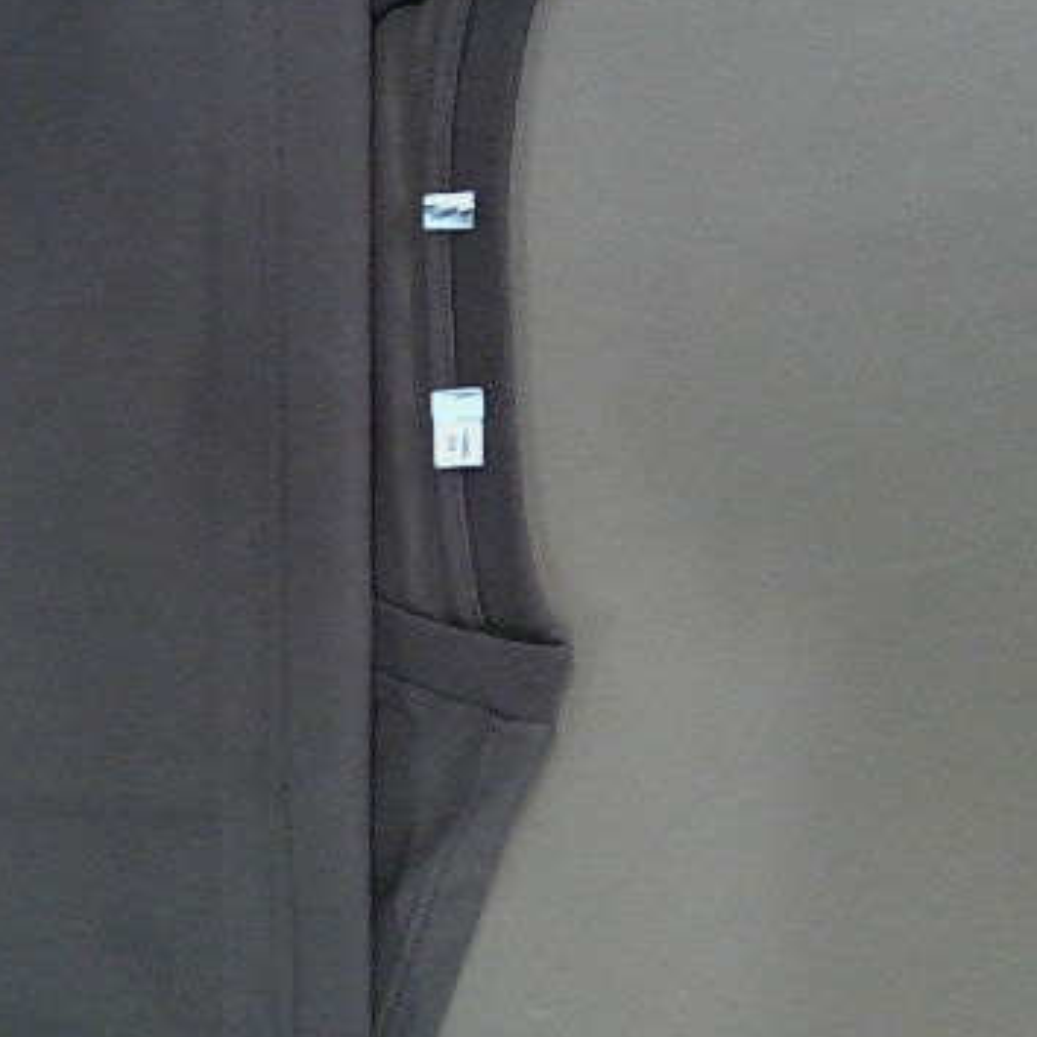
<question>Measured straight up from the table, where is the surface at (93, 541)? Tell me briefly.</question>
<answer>Its height is 0 millimeters.</answer>
